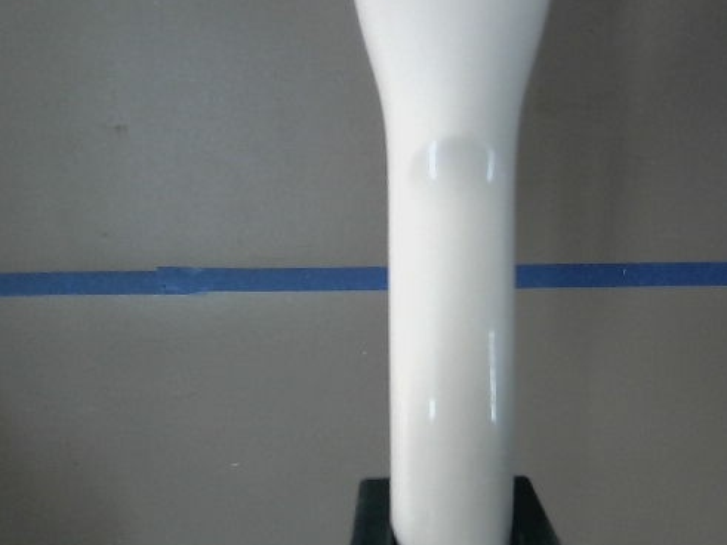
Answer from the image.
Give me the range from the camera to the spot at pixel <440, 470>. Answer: Approx. 12.8 cm.
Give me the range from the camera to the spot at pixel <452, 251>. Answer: Approx. 12.4 cm.
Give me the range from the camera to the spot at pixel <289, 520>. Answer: Approx. 31.2 cm.
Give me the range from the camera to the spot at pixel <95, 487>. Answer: Approx. 31.0 cm.
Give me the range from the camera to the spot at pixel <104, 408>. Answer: Approx. 29.0 cm.
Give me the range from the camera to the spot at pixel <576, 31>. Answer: Approx. 21.6 cm.
